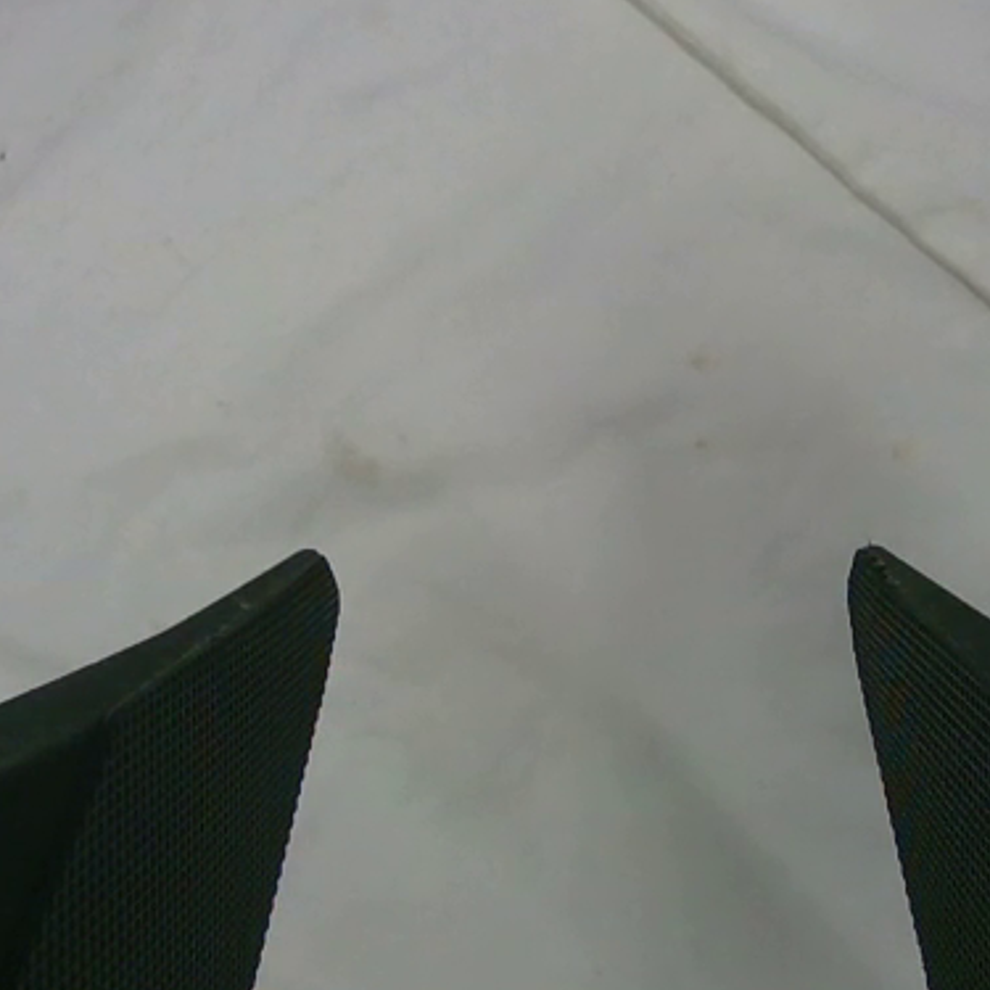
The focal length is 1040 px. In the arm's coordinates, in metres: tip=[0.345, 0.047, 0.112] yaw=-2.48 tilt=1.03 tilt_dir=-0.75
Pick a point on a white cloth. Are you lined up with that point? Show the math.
White cloth: pixel (246, 207)
Going straight down, the gripper lands at: (709, 576)
Offset right in the image ≈ -0.127 m
Offset up in the image ≈ 0.103 m
Image right, in the arm's axes = (cos(yaw), sin(yaw)) = (cos(-2.48), sin(-2.48)) = (-0.789, -0.614)
Image up, in the arm's axes = (-sin(yaw), cos(yaw)) = (0.614, -0.789)
Move = offset right · image right + offset up · image up = -0.127 · (-0.789, -0.614) + 0.103 · (0.614, -0.789) = (0.163, -0.003) m
Target = tip + move = (0.345, 0.047) + (0.163, -0.003) = (0.508, 0.044) m
Distance to move = √(0.163² + (-0.003)²) = 0.163 m
Lined up (within 0.02 m)? 0.163 ≥ 0.02, so no
